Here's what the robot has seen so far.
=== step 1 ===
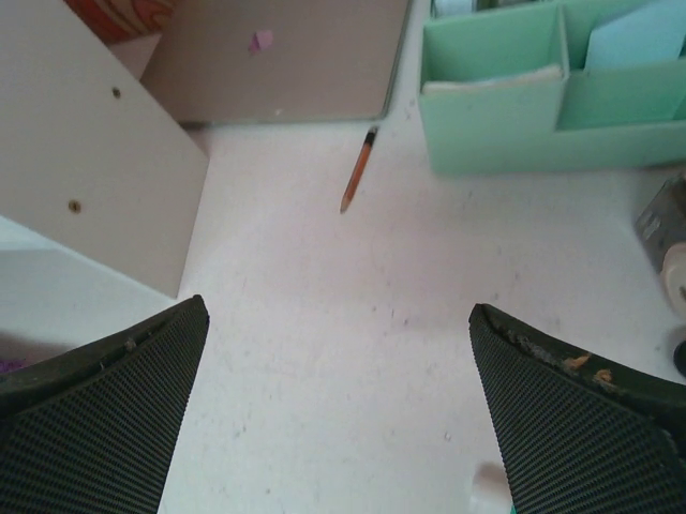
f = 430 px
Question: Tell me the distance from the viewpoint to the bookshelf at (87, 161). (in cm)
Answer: 28.2

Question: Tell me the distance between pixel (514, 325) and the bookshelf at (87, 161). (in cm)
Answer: 28.6

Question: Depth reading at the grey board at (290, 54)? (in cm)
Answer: 42.5

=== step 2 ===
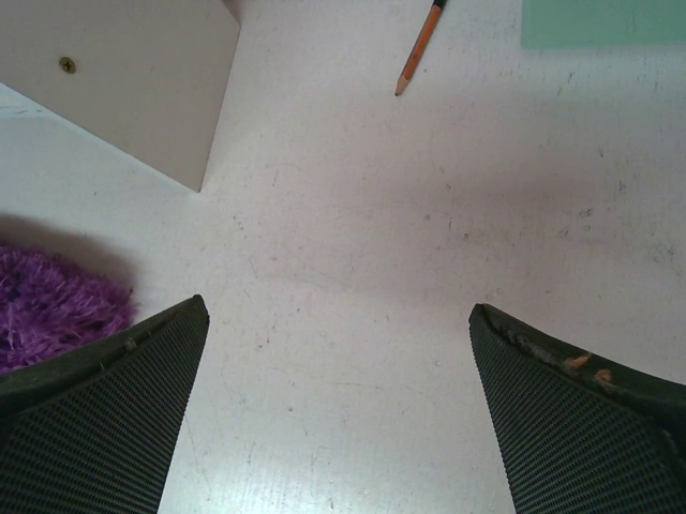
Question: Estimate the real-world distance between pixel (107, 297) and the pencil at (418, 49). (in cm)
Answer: 27.4

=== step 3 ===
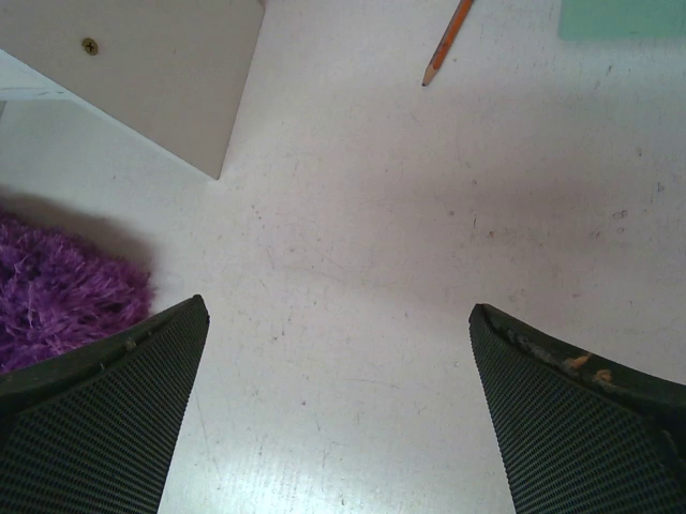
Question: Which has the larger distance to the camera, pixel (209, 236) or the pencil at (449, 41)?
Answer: pixel (209, 236)

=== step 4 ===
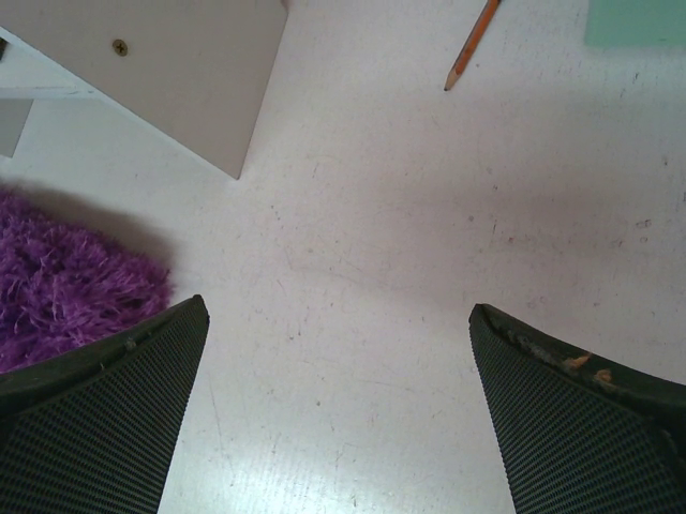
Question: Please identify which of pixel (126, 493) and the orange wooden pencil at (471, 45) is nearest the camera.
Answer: pixel (126, 493)

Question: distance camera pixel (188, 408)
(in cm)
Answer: 29.5

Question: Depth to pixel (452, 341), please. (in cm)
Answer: 23.5

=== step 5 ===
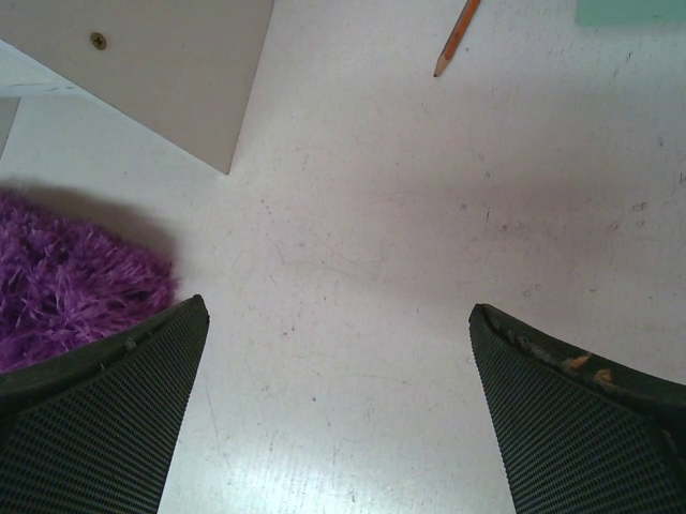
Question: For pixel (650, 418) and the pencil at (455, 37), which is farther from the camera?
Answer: pencil at (455, 37)

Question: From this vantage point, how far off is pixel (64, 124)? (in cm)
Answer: 41.8

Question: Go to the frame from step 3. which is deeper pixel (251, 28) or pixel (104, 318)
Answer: pixel (251, 28)

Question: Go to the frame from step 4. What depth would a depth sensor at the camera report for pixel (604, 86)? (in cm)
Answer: 23.2

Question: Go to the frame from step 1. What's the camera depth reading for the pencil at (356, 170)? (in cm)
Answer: 35.7

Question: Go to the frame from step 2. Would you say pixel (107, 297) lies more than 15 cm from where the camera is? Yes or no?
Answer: yes

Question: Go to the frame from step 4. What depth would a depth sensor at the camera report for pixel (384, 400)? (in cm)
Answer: 24.2

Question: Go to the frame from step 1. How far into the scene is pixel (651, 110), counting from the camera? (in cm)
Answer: 27.7

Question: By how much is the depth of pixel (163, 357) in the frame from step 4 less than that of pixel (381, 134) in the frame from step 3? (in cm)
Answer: 15.9

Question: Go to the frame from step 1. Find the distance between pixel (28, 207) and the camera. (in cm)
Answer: 24.3

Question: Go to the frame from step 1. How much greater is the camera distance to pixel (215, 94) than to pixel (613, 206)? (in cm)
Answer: 14.8

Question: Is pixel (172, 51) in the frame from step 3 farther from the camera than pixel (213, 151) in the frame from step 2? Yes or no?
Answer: no

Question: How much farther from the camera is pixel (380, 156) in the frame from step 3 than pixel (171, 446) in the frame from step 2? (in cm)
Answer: 15.0

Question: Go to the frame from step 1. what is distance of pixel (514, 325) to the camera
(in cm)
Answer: 11.9

